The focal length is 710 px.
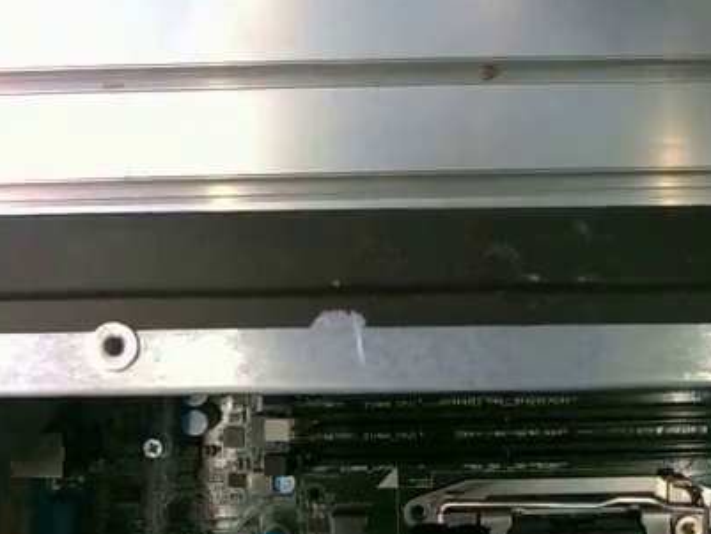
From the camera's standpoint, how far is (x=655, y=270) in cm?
6.9

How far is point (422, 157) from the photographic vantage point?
0.817 feet

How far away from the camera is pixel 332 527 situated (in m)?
0.21

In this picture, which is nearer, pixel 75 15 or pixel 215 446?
pixel 215 446

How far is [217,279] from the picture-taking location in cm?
7.2

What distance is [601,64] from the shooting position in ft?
0.81

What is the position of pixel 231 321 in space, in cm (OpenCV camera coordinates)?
(-1.3, 0.6, 7.2)

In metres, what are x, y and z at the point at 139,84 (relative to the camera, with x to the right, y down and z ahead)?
(-0.076, -0.065, 0.256)

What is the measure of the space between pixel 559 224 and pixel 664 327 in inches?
0.59

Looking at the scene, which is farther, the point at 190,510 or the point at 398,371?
the point at 190,510

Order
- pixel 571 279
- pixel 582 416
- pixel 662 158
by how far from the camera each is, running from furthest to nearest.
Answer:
1. pixel 662 158
2. pixel 582 416
3. pixel 571 279

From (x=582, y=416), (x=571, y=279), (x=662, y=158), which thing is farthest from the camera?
(x=662, y=158)

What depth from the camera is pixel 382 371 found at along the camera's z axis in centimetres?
7.1

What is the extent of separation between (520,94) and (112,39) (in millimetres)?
146

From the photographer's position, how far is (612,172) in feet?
0.81

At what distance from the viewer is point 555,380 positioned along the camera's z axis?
70 mm

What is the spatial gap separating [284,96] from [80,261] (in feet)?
0.62

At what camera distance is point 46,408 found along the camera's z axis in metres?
0.18

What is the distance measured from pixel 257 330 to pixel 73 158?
20.8cm

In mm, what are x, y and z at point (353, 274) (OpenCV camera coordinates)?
(0, 1, 71)

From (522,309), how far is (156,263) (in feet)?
0.12

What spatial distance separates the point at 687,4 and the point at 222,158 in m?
0.17

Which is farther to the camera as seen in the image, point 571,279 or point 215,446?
point 215,446
